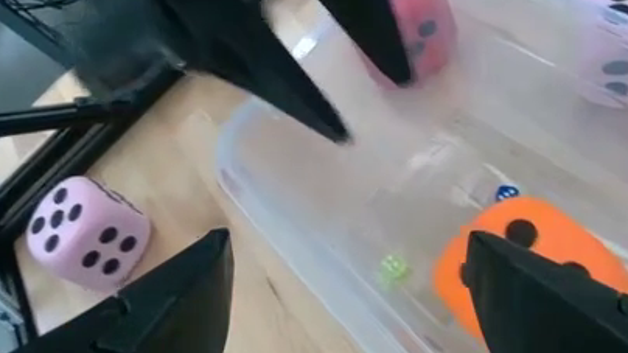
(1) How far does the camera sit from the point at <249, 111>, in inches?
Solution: 12.4 in
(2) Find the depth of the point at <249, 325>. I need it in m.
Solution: 0.419 m
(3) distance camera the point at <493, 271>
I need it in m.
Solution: 0.095 m
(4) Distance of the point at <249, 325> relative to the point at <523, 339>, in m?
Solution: 0.358 m
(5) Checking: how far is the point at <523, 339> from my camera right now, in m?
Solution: 0.085 m
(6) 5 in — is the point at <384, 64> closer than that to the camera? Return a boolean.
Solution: false
